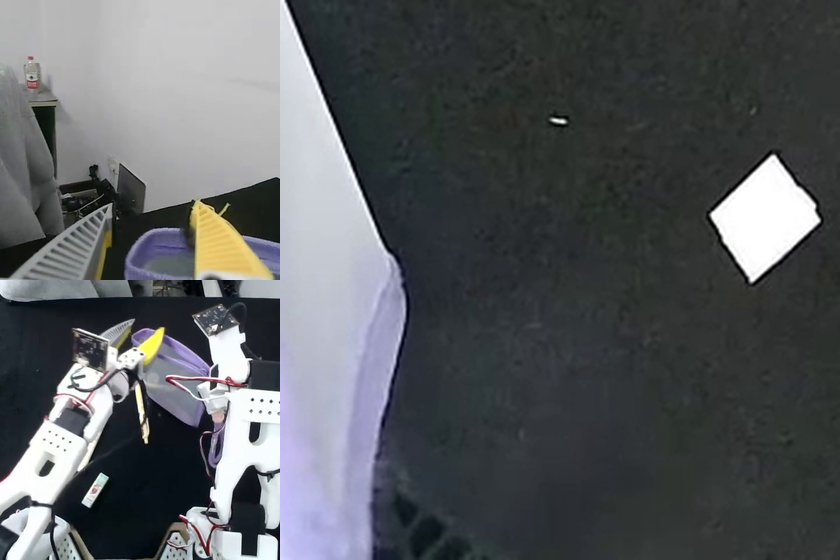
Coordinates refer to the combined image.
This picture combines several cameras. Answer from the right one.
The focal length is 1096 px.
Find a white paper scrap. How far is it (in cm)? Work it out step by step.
Pixel: (763, 214)
Opposite edges: (726, 251), (802, 184)
Span in the image = √((802 − 726)² + (251 − 184)²) = 101 px
Physical span ≈ 2.5 cm
Distance from the camera = focal length × physical span ÷ span in the image = 1096 × 2.5 ÷ 101 = 27.1 cm
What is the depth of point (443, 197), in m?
0.268
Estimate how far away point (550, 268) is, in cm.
27.4
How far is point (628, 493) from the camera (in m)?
0.285
